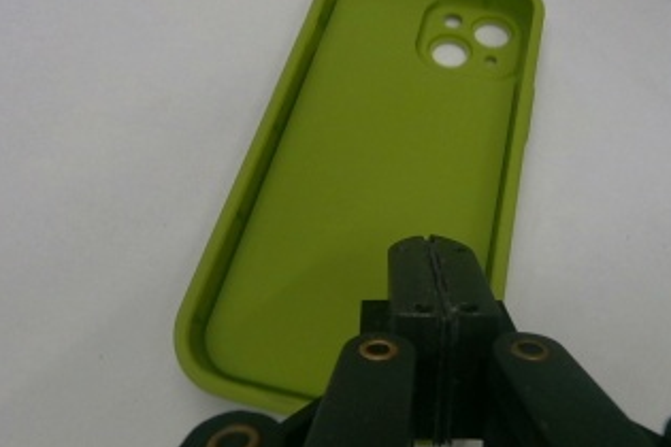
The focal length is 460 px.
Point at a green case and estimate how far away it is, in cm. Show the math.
Pixel: (384, 160)
Edge pixels: (253, 142), (508, 251)
Size in pixels = √((508 - 253)² + (251 - 142)²) = 277 px
True size ≈ 8.0 cm
Depth = focal length · true size / size in pixels = 460 · 8.0 / 277 = 13.3 cm
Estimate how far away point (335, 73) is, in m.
0.15
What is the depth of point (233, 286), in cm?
12.5
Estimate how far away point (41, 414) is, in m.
0.11
